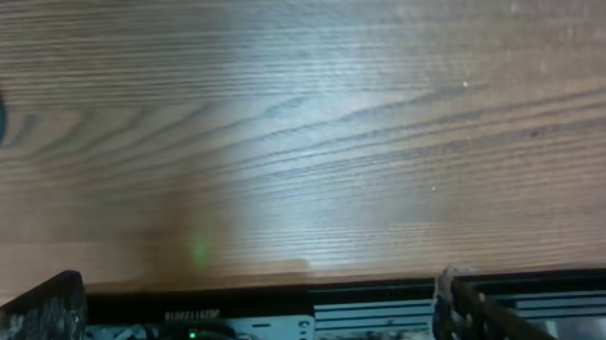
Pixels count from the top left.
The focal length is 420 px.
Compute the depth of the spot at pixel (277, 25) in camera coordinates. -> 181mm.
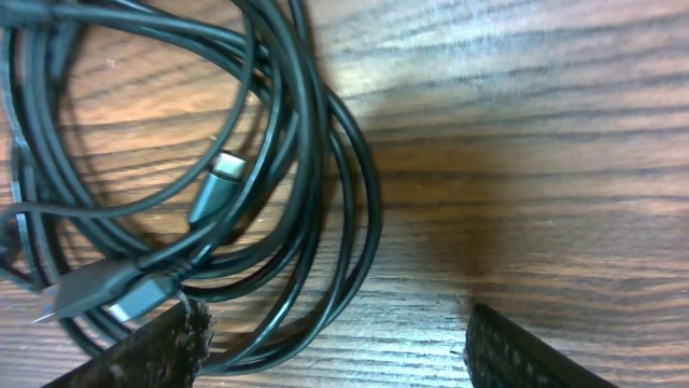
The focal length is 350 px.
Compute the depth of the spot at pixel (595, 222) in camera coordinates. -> 95mm.
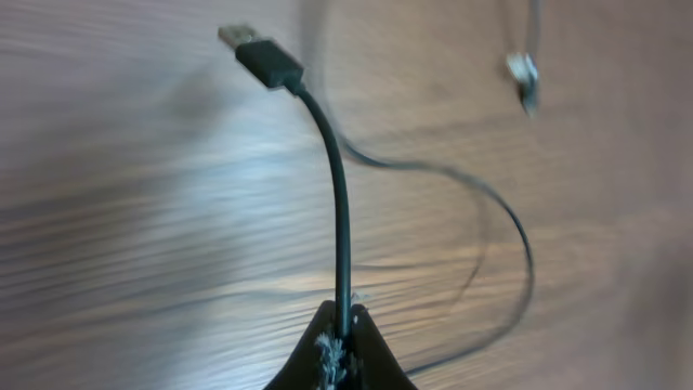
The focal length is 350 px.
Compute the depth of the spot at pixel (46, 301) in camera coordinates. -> 168mm.
